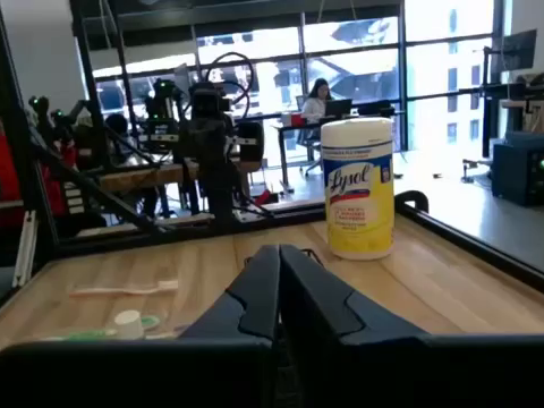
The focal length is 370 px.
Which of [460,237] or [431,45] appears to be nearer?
[460,237]

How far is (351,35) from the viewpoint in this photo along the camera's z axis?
4581 mm

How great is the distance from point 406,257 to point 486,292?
0.129 meters

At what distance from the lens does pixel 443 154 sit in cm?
453.2

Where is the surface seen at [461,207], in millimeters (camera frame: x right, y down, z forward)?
(1583, 33, 3183)

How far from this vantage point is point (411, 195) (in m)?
0.785

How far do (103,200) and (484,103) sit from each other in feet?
13.762

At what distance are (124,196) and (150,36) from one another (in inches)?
126.18

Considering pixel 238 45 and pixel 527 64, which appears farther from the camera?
pixel 238 45

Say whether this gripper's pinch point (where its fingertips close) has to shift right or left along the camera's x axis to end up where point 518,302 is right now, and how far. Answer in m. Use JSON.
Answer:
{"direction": "right", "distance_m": 0.281}

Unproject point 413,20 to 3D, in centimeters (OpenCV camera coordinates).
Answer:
(173.4, -225.7, 462.1)

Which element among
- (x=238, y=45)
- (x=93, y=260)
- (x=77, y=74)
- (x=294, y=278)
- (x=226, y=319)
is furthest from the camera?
(x=238, y=45)

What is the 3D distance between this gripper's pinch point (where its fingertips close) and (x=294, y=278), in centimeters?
2.4

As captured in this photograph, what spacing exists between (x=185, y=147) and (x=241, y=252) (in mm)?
215

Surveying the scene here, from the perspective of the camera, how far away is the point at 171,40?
167.89 inches

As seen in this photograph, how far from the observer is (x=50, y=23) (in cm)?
322.3

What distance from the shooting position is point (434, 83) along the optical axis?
4.773 meters

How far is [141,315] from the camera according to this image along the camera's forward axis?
479mm

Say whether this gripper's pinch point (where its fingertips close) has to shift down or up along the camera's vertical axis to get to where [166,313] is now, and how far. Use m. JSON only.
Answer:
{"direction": "down", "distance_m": 0.128}

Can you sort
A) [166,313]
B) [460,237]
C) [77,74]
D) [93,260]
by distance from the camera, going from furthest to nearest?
[77,74] > [93,260] > [460,237] > [166,313]

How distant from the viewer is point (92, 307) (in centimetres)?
51.4

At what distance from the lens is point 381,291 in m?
0.491

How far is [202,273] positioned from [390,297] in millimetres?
286

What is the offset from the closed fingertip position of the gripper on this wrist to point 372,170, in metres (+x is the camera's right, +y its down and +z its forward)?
(0.140, -0.066, 0.432)

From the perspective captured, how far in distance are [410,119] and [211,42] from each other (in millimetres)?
2660

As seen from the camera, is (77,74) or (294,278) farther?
(77,74)

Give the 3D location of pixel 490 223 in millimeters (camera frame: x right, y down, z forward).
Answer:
(1595, 145, 2798)
